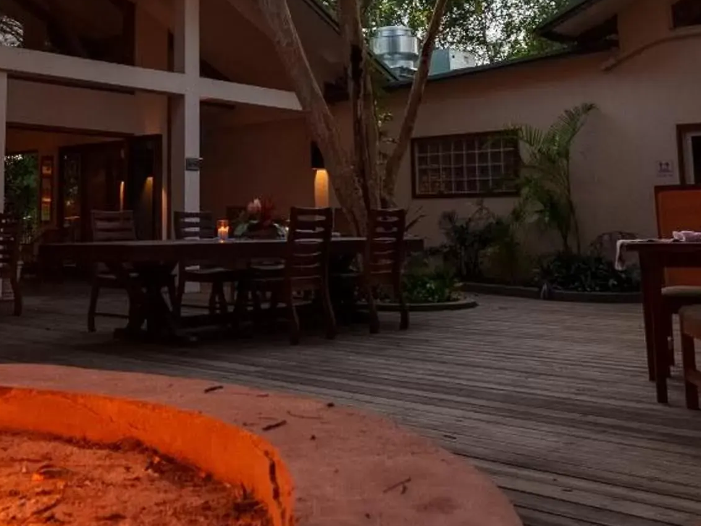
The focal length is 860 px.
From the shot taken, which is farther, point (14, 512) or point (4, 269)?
point (4, 269)

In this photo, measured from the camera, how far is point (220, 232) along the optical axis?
929cm

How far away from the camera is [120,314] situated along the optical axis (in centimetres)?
941

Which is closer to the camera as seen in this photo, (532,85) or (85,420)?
(85,420)

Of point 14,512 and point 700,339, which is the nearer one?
point 14,512

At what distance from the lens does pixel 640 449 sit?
4.23 meters

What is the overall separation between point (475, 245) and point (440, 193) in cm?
143

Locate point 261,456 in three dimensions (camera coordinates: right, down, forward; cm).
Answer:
(-22, 45, 212)

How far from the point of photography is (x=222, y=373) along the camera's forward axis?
592 cm

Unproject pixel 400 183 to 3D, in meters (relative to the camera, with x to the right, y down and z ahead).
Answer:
(0.79, -1.48, 16.36)

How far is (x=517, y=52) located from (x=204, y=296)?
18.6 metres

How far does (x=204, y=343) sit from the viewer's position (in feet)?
24.3

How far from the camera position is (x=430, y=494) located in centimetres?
176

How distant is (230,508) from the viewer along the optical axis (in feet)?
6.94

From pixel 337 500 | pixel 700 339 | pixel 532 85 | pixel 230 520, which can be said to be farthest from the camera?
pixel 532 85

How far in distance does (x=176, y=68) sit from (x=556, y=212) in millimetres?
6139

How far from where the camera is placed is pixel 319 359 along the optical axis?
6.65 meters

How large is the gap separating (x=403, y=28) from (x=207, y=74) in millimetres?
9020

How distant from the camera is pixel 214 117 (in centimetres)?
1788

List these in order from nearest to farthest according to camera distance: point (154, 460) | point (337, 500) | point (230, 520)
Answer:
1. point (337, 500)
2. point (230, 520)
3. point (154, 460)

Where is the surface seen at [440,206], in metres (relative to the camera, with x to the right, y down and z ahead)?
(1.43, -1.03, 15.92)

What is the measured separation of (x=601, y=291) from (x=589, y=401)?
7.98m

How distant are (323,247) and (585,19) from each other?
827 centimetres
